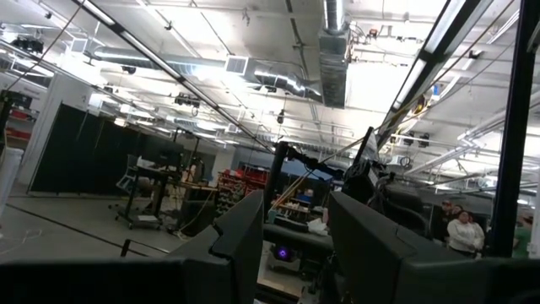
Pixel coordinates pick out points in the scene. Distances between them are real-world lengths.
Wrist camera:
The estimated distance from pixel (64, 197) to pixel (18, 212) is 1.1 m.
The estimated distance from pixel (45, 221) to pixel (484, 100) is 5.7 m.
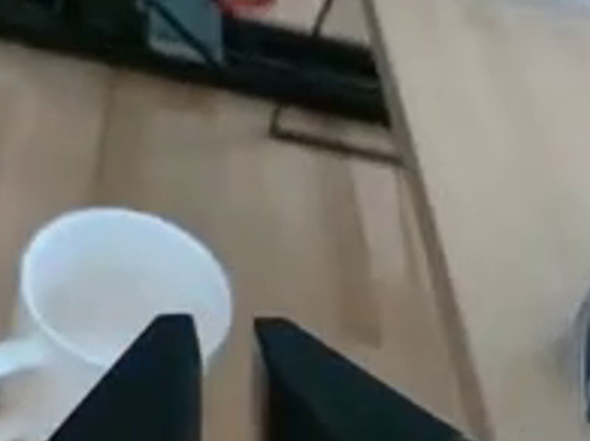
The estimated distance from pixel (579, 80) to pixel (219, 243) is 0.2 m.
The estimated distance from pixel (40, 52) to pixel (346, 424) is 0.6 m.
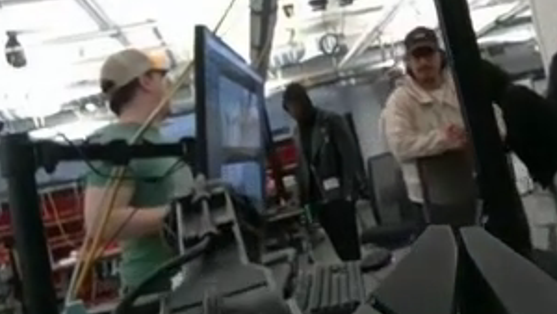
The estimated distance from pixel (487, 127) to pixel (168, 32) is 4.5 m.
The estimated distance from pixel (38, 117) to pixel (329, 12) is 2.4 m.
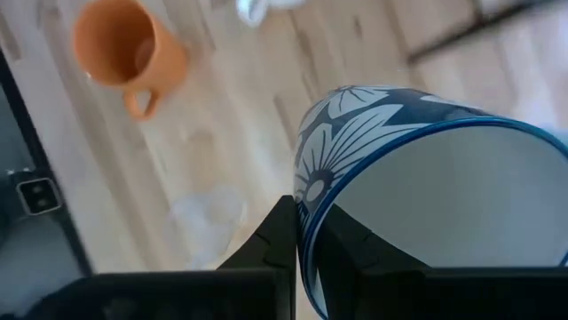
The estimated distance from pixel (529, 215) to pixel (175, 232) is 0.4 m.
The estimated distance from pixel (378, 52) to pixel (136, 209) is 0.4 m.
